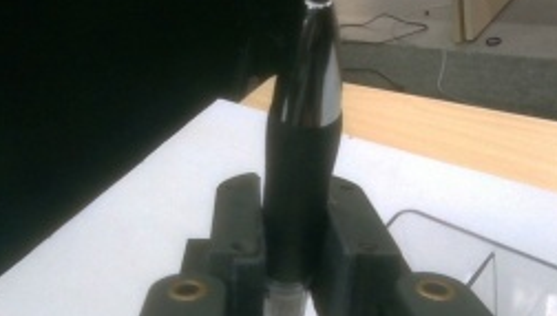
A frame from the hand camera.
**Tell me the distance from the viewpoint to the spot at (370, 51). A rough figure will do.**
194 cm

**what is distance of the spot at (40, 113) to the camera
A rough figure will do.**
101 cm

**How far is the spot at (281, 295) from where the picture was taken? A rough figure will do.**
10 cm

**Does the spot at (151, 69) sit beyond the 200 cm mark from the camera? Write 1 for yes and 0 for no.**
0

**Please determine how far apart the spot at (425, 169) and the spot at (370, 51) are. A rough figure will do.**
163 cm

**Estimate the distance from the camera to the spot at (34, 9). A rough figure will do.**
98 cm

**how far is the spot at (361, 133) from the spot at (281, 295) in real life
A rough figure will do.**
40 cm

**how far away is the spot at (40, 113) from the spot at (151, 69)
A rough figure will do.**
32 cm

